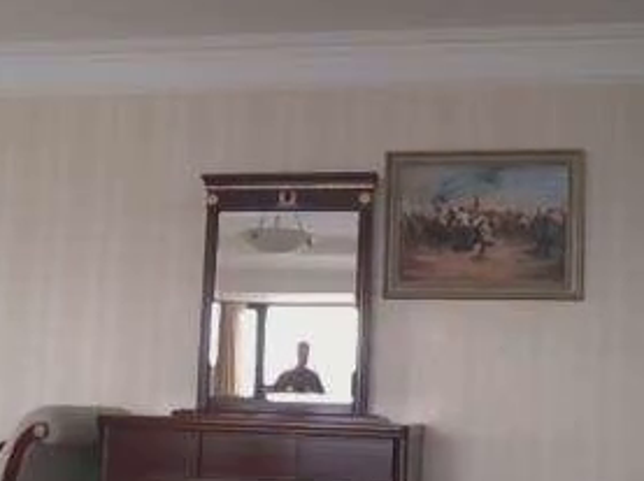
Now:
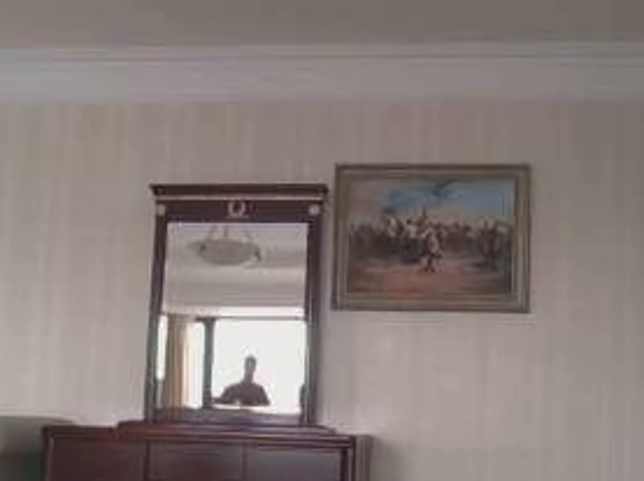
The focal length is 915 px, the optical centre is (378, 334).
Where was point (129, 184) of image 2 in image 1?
[180, 175]
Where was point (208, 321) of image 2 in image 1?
[260, 308]
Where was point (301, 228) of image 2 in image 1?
[352, 216]
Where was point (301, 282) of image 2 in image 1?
[352, 269]
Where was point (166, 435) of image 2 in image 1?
[218, 425]
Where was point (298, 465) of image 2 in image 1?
[350, 455]
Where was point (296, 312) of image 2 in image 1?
[349, 299]
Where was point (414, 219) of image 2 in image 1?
[467, 206]
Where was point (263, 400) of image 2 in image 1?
[317, 388]
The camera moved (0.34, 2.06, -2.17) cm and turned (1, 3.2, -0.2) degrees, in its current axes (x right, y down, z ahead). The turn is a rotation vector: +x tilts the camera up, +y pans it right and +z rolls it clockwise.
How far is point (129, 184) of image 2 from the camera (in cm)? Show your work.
In image 1: (180, 175)
Lens distortion: small
Without the rotation = (180, 175) rotated by (-1, -3.2, 0.2) degrees = (127, 189)
Parallax in y = 189 − 184 = 5 px, too small to triangulate
Depth ≈ 390.4 cm
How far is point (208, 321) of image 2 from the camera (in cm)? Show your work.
In image 1: (260, 308)
Lens distortion: small
Without the rotation = (260, 308) rotated by (-1, -3.2, 0.2) degrees = (208, 323)
Parallax in y = 323 − 321 = 2 px, too small to triangulate
Depth ≈ 376.6 cm
